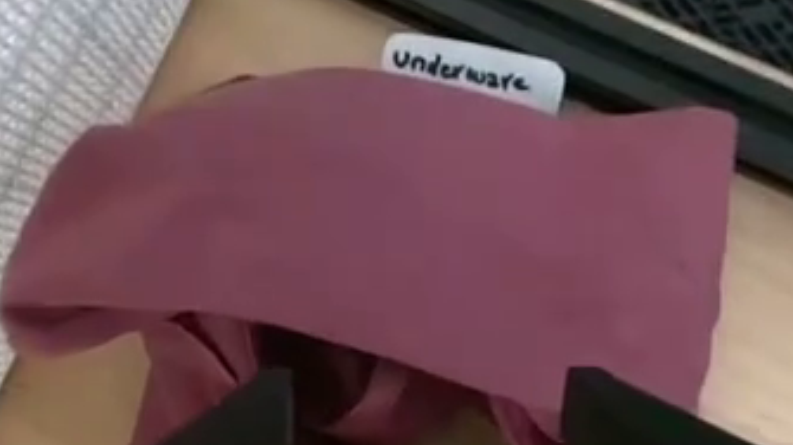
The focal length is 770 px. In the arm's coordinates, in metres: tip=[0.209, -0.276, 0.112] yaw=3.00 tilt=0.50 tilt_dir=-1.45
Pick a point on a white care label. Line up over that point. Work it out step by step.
White care label: pixel (519, 76)
Where the gripper would land: (441, 380)
Error right in the picture ≈ 0.024 m
Error up in the picture ≈ 0.087 m
Picture right, in the arm's axes = (cos(yaw), sin(yaw)) = (cos(3.00), sin(3.00)) = (-0.990, 0.141)
Picture up, in the arm's axes = (-sin(yaw), cos(yaw)) = (-0.141, -0.990)
Move = error right × picture right + error up × picture up = 0.024 × (-0.990, 0.141) + 0.087 × (-0.141, -0.990) = (-0.036, -0.083) m
Goal = tip + move = (0.209, -0.276) + (-0.036, -0.083) = (0.173, -0.359) m
Distance to move = √((-0.036)² + (-0.083)²) = 0.090 m
Lined up already (within 0.02 m)? 0.090 ≥ 0.02, so no
